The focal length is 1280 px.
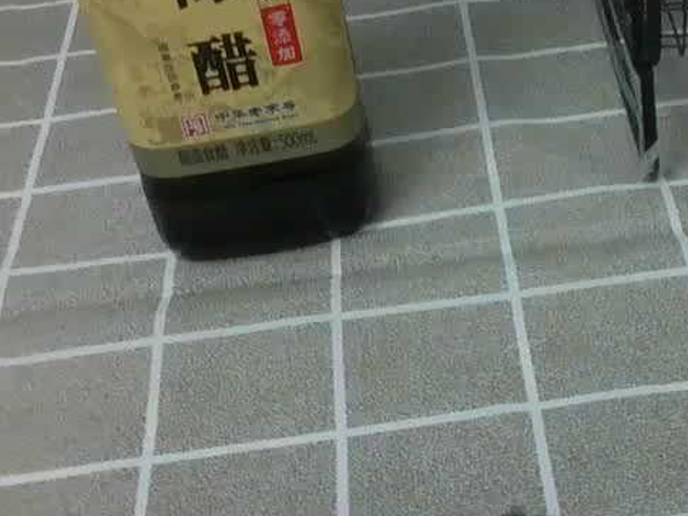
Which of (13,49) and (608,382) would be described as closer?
(608,382)

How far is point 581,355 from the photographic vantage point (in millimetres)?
348

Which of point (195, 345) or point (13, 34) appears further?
point (13, 34)

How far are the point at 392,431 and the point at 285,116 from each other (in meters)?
0.093

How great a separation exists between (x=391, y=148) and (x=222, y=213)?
0.073m

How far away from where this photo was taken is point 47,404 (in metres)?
0.369

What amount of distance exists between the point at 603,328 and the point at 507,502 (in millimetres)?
64

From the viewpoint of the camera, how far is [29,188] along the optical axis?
0.446 meters

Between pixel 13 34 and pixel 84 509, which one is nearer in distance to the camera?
pixel 84 509

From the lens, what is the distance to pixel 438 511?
1.043 ft

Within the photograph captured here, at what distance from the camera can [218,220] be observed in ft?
1.267

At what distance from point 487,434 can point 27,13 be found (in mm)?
297

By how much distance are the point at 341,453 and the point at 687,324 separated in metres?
0.103

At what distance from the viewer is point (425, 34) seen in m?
0.478

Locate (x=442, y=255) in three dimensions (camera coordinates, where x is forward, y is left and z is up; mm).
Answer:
(387, -30, 1)

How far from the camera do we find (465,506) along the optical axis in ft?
1.044

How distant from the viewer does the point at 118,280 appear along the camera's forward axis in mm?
403

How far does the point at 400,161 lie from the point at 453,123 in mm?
25

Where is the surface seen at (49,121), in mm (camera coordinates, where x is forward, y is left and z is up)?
(475, 105, 49)

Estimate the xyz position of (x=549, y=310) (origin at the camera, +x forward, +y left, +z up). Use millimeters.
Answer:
(363, -58, -15)

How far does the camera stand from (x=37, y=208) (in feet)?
1.433
